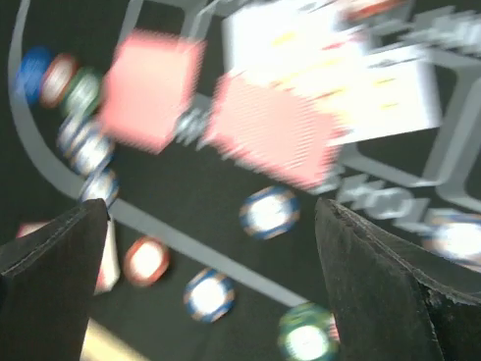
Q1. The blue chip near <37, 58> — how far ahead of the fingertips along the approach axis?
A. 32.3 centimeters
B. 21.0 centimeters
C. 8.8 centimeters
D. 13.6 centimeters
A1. A. 32.3 centimeters

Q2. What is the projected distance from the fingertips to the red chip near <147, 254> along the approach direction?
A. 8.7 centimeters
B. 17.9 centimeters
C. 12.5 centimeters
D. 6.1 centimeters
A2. C. 12.5 centimeters

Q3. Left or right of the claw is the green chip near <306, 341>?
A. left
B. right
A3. B. right

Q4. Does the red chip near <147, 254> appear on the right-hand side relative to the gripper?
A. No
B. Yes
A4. A. No

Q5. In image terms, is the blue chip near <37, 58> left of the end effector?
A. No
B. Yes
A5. B. Yes

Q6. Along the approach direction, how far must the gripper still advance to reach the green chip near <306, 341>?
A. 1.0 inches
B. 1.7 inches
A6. B. 1.7 inches

